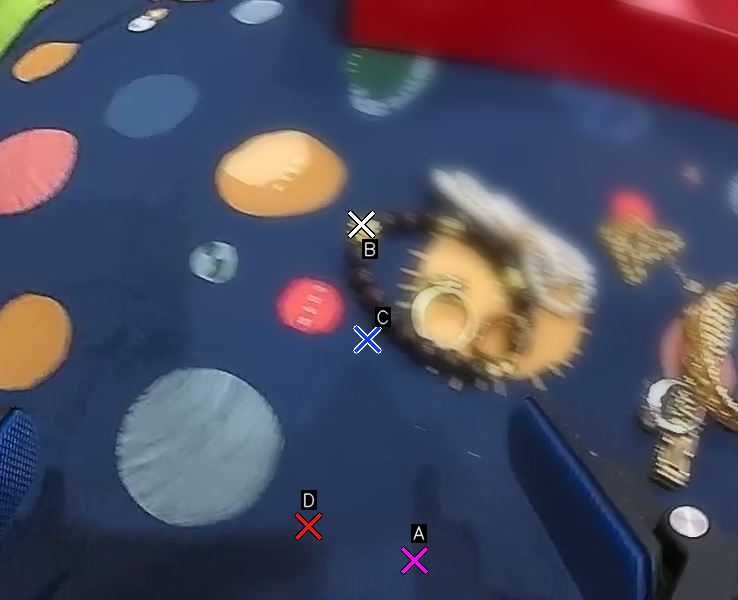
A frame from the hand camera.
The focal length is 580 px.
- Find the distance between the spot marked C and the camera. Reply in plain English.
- Its depth is about 18.2 centimeters.
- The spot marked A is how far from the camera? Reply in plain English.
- 14.9 centimeters or so.
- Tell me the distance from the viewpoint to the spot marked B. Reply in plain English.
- Maybe 19.9 centimeters.
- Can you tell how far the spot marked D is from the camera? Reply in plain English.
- 15.1 centimeters from the camera.
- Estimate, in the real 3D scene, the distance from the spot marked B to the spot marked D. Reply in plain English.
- I'd say 10.2 centimeters.
